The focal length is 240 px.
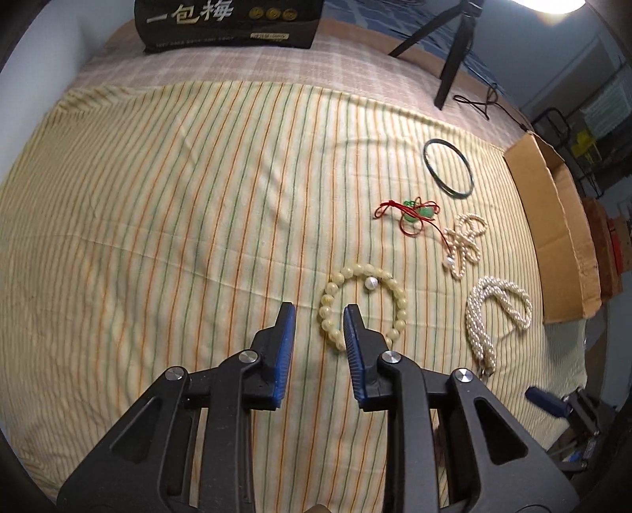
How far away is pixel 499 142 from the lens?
0.904 ft

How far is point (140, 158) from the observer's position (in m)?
0.137

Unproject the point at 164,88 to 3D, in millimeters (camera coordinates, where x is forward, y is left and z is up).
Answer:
(156, 141, 149)

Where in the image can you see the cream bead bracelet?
(363,307)

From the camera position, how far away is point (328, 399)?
0.126 m

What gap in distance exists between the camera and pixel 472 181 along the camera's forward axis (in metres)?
0.214

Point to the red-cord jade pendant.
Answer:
[413, 211]

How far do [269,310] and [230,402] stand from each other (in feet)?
0.275

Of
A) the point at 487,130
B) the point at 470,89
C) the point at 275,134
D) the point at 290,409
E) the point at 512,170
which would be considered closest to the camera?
the point at 290,409

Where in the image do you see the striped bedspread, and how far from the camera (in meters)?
(158, 197), 0.134 meters

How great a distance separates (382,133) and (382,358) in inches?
7.53

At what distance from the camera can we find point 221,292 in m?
0.130

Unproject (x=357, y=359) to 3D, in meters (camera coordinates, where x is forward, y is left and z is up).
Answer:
(0.077, -0.014, -0.038)

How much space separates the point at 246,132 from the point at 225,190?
54 mm

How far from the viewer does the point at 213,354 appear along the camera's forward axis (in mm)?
118

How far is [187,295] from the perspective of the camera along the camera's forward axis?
124 mm

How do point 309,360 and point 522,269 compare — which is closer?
point 309,360

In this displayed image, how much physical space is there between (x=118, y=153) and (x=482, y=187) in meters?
0.348

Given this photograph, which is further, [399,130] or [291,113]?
[399,130]

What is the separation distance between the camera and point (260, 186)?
0.155 meters
